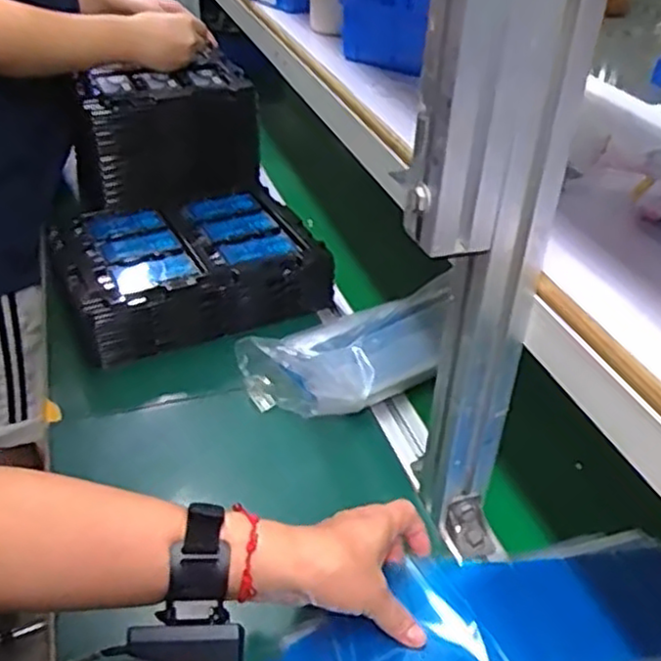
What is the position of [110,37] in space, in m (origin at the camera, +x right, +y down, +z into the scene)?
(-0.270, -0.357, 0.886)

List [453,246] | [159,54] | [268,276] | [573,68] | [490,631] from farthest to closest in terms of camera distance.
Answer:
[159,54] → [268,276] → [490,631] → [453,246] → [573,68]

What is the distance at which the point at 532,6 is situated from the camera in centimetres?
35.5

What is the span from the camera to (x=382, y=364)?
0.694 meters

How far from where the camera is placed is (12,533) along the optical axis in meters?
0.381

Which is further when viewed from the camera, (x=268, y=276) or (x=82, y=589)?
(x=268, y=276)

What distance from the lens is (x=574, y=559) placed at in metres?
0.541

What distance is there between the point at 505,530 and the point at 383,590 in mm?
236

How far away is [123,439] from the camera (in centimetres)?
68.5

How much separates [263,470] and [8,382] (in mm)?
560

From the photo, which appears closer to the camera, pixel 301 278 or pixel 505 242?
pixel 505 242

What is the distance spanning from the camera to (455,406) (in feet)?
1.654

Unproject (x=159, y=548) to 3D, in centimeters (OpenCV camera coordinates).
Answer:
(-10.1, 12.9, 41.7)

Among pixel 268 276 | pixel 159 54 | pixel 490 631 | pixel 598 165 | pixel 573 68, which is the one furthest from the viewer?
pixel 159 54

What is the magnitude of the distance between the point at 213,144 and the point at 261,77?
2.420 ft

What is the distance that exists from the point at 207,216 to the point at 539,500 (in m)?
0.496

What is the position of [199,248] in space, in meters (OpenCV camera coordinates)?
(-0.145, -0.090, 0.795)

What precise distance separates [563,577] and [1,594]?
1.268 ft

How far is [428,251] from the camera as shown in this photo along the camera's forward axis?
424mm

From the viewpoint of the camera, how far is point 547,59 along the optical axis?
0.373 metres

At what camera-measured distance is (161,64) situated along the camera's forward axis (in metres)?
0.955

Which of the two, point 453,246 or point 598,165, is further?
point 598,165

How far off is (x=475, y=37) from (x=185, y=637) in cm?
37.3
